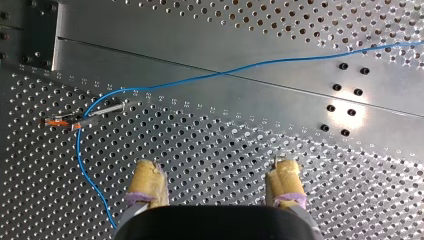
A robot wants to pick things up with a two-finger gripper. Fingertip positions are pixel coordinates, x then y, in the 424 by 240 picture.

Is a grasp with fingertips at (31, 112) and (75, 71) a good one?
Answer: No

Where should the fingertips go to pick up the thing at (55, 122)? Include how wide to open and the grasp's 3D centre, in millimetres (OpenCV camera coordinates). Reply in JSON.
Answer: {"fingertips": [[80, 104], [96, 132]], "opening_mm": 35, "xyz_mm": [-136, -11, 329]}

